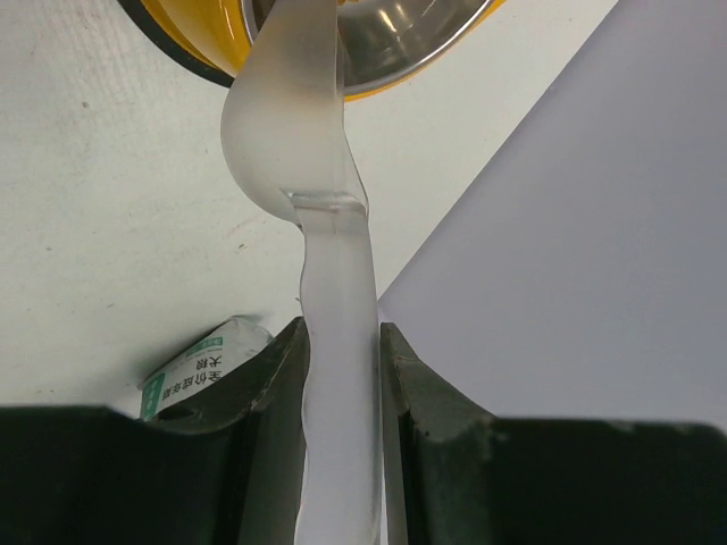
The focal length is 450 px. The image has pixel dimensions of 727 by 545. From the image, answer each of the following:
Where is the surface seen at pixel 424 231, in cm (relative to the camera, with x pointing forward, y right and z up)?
(73.5, 10.4, 7.7)

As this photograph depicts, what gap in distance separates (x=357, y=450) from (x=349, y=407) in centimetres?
1.1

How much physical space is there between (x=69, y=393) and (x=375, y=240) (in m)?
0.439

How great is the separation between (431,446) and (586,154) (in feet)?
1.719

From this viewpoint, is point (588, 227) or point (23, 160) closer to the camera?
point (23, 160)

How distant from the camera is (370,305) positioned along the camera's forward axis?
13.2 centimetres

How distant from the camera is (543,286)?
0.617m

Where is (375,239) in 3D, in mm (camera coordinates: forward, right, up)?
(636, 20, 55)

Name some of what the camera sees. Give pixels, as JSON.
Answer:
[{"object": "clear plastic scoop", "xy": [329, 341]}]

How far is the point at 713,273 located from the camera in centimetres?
41.9

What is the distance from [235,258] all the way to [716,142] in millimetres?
448

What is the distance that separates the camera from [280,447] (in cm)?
9.0

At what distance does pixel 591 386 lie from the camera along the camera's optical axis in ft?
2.011

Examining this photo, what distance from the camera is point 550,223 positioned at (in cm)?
56.5

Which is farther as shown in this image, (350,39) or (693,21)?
(693,21)

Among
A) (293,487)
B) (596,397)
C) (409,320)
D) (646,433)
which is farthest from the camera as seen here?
(409,320)

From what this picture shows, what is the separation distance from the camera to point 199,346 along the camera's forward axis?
61.9cm

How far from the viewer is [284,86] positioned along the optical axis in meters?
0.129
